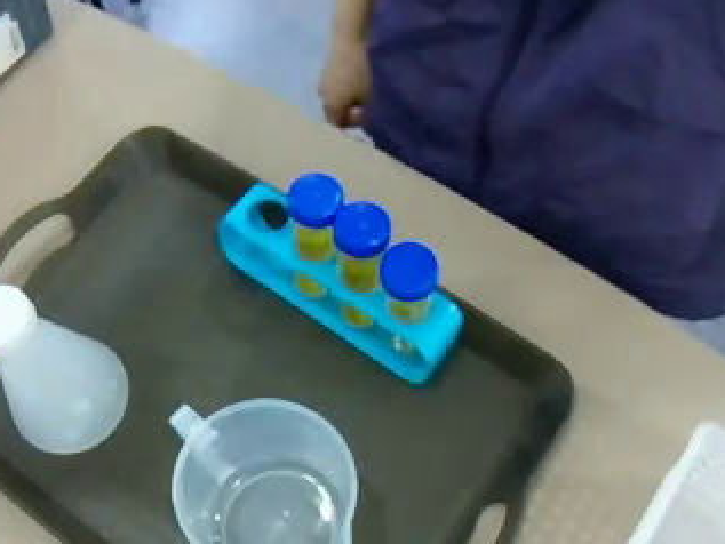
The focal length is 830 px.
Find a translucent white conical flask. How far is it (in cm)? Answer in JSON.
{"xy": [62, 380], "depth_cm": 48.3}
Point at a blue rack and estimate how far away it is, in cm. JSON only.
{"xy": [257, 241], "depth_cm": 53.8}
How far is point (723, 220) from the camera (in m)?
0.543
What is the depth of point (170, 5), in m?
1.917
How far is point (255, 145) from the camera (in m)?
0.639
